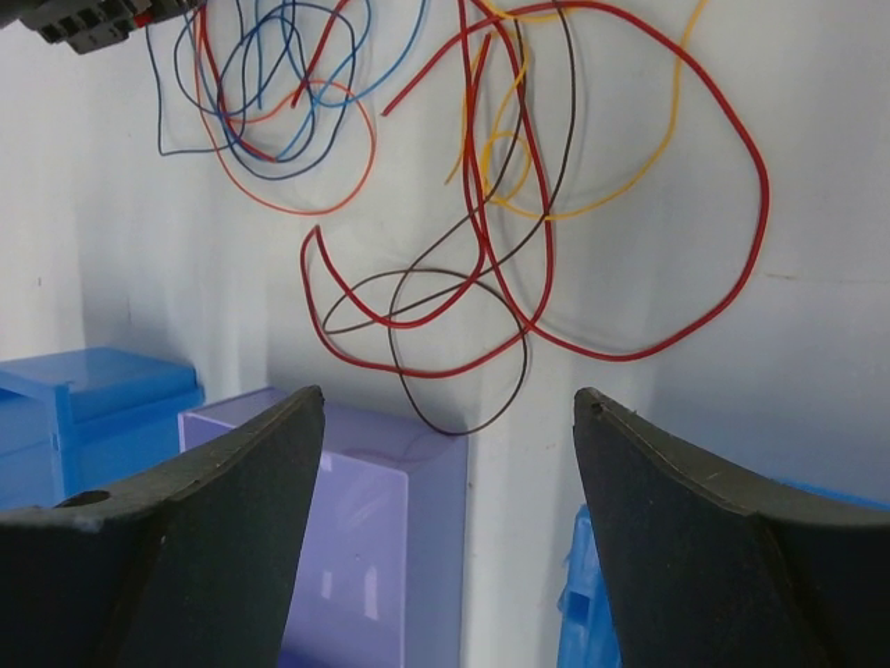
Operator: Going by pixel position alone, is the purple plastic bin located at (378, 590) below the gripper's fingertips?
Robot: Yes.
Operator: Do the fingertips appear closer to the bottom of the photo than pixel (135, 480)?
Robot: No.
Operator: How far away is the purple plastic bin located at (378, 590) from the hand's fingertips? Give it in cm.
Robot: That's about 28.4 cm.
